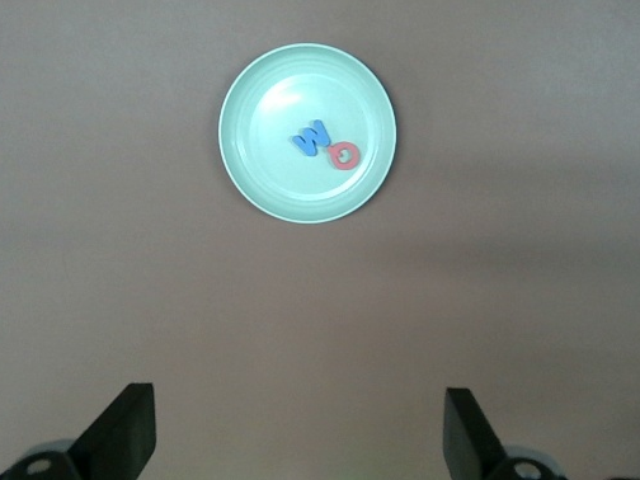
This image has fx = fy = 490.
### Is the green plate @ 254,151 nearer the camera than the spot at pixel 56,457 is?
No.

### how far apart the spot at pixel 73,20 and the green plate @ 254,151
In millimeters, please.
Approximately 249 mm.

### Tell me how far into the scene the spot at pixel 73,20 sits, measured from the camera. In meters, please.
Approximately 0.550 m.

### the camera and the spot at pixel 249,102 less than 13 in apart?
No.

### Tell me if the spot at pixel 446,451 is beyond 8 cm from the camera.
Yes.

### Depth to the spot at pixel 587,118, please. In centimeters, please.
Approximately 55.4 cm.

